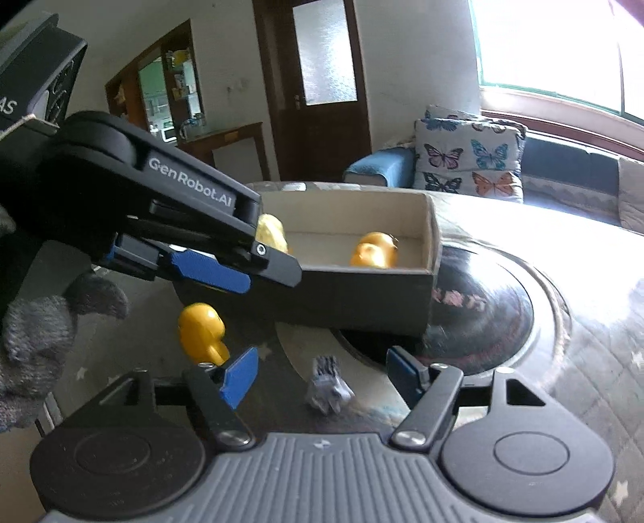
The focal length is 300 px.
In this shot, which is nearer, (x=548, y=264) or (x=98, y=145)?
(x=98, y=145)

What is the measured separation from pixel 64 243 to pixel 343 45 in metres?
2.525

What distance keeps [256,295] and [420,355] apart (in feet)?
0.520

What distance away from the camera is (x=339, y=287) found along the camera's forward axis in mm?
245

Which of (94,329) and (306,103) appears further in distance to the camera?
(306,103)

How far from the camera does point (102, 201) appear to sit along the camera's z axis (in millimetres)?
80

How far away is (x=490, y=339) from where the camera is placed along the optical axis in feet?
0.791

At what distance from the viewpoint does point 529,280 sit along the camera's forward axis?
0.299m

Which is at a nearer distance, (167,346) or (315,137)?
(167,346)

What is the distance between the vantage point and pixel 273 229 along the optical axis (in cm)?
33.5

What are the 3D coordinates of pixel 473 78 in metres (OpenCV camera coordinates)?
(0.946, -1.238, 1.372)

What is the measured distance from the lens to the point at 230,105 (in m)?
2.310

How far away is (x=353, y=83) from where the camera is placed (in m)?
1.988

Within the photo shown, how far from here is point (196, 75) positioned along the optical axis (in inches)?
88.90

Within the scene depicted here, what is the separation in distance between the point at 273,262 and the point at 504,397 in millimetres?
122

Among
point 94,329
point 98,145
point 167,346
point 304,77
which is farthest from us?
point 304,77

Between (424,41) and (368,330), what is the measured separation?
1996mm

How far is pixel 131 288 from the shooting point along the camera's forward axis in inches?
15.52

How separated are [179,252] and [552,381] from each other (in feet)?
0.977

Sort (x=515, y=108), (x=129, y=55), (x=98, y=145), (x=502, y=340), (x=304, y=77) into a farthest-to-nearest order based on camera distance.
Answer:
(x=129, y=55)
(x=304, y=77)
(x=515, y=108)
(x=502, y=340)
(x=98, y=145)

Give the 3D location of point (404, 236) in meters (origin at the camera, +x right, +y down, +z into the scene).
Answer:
(0.114, -0.056, 0.397)

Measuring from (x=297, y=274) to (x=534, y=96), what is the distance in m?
2.540

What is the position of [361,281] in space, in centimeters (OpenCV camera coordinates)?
(3.2, 0.3, 23.6)
